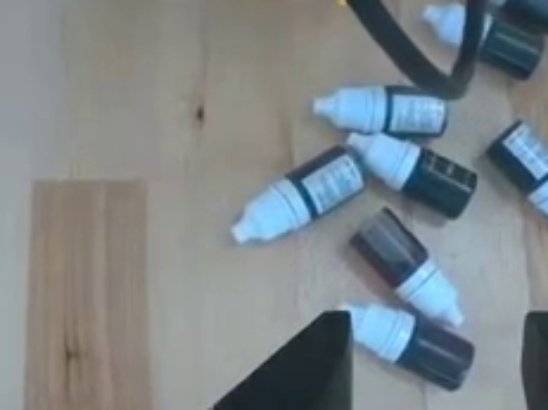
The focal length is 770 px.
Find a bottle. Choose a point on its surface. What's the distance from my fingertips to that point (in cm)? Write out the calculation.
Where the fingertips would meet: pixel (439, 338), depth ~ 10.9 cm
Bottle: pixel (319, 188), depth ~ 26.4 cm
Forward = object depth - fingertip depth = 26.4 - 10.9 = 15.5 cm
Right of the fingertips ~ -2.6 cm
Down from the fingertips ~ -2.5 cm
Total distance = sqrt(forward**2 + right**2 + down**2) = sqrt(15.5**2 + (-2.6)**2 + (-2.5)**2) = 15.9 cm
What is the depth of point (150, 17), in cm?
28.3
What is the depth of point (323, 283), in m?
0.275
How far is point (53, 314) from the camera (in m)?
0.252
